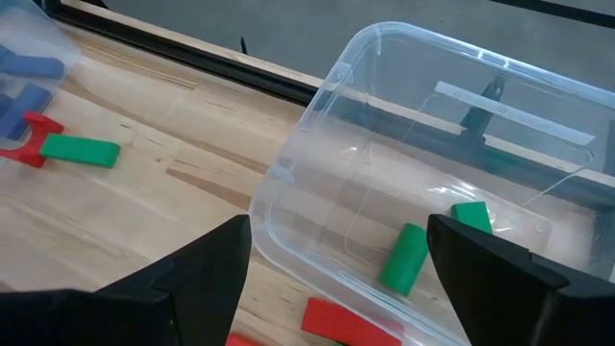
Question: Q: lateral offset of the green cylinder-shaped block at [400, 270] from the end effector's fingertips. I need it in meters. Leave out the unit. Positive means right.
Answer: 0.070

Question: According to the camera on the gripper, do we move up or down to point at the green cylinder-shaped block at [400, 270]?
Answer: down

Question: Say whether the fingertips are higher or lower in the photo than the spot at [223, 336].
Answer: higher

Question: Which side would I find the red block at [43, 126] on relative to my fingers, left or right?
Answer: left

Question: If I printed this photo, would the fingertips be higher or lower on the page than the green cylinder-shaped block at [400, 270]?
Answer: higher

